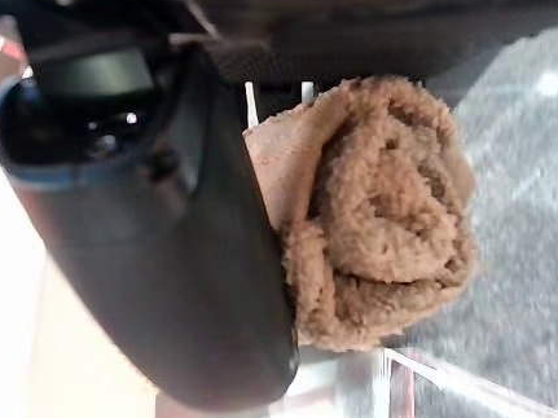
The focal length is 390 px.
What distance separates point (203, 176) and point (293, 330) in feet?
0.145

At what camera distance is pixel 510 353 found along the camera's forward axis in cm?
42.3

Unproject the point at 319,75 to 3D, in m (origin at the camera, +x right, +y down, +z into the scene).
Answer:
(0.008, -0.027, 0.077)

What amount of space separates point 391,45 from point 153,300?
6.0cm

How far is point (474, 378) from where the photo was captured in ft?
1.454

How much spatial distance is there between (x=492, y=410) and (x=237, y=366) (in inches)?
17.96

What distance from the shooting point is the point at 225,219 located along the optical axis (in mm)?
70

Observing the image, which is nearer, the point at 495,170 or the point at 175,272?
the point at 175,272

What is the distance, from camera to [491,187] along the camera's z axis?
47.6 cm

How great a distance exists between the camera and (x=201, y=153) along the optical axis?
0.063 meters

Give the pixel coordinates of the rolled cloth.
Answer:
(386, 209)

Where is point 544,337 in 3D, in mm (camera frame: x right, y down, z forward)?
(280, 135, 405)

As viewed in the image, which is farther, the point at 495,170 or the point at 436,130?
the point at 495,170

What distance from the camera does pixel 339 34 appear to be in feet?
0.200

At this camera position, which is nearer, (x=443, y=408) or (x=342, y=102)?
(x=342, y=102)

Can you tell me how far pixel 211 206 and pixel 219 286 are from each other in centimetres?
1.6

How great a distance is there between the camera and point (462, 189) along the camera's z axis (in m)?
0.081

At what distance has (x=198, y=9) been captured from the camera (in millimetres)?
55
